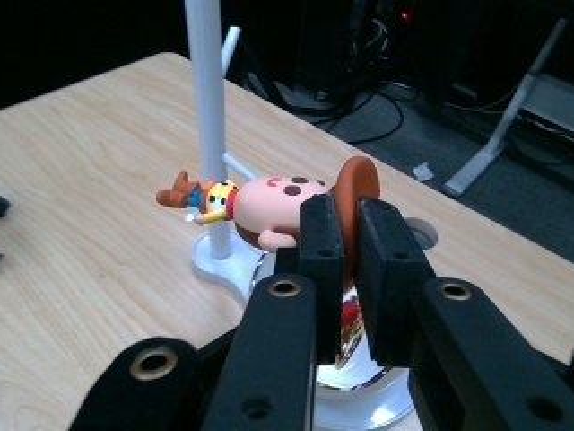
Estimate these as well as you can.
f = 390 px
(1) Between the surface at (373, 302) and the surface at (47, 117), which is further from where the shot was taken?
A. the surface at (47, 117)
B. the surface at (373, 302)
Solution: A
